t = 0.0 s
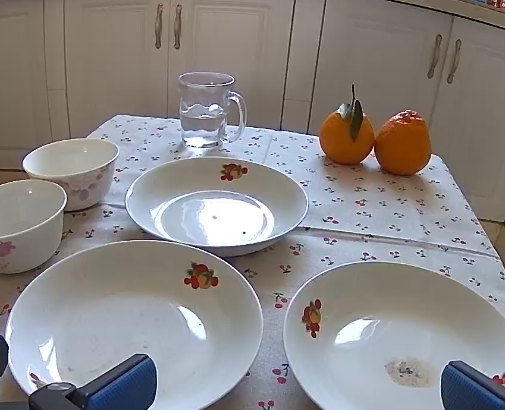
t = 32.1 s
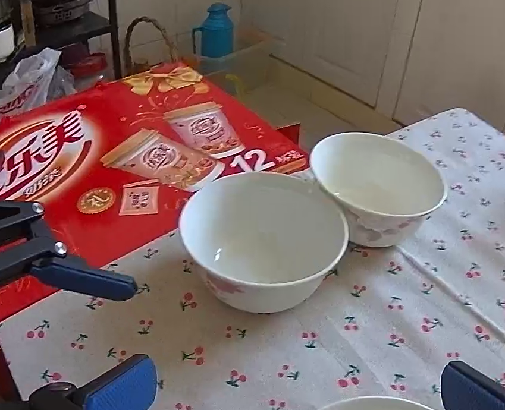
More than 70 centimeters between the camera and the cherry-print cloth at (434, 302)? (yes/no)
No.
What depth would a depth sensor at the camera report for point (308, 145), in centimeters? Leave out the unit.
151.1
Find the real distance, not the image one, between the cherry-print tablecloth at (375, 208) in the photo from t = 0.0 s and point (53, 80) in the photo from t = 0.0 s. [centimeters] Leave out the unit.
130.9
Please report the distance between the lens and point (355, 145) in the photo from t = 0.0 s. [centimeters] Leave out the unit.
59.6
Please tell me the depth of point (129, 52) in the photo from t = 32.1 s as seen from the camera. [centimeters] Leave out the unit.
161.2
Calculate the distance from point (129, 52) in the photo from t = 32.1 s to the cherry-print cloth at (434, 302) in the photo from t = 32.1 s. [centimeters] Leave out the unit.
159.3
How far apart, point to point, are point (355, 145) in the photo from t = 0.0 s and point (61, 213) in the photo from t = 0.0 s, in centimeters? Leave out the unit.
39.4
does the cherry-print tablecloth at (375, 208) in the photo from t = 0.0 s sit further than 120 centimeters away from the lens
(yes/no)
No.
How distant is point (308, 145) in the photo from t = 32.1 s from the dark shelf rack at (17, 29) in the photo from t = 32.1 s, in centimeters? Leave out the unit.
102.0
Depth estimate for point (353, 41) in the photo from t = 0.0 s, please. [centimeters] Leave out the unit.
124.0
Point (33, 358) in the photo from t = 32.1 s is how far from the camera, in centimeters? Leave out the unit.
25.9
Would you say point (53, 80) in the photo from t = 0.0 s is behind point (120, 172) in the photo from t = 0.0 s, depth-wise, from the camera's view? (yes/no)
Yes.
